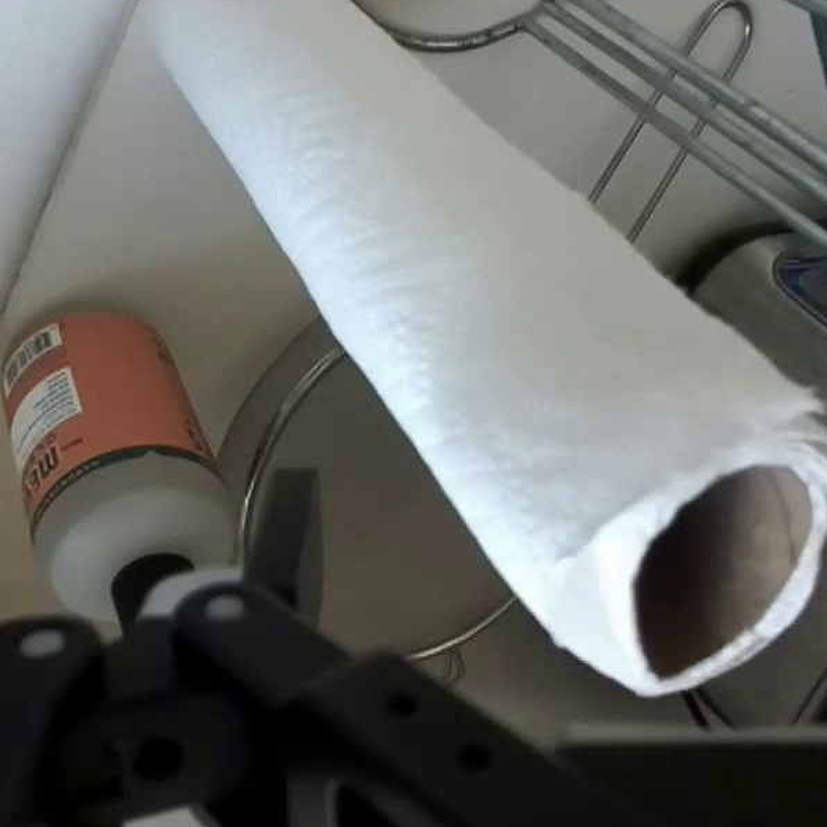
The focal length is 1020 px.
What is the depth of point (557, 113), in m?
0.440
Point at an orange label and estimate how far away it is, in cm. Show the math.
Pixel: (100, 411)
Endpoints: (12, 436), (177, 374)
Apparent size = sqrt((177 - 12)^2 + (436 - 374)^2) = 176 px
Actual size ≈ 6.1 cm
Distance from the camera = focal length * actual size / apparent size = 1020 * 6.1 / 176 = 35.4 cm
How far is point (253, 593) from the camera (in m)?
0.117
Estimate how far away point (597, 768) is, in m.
0.090
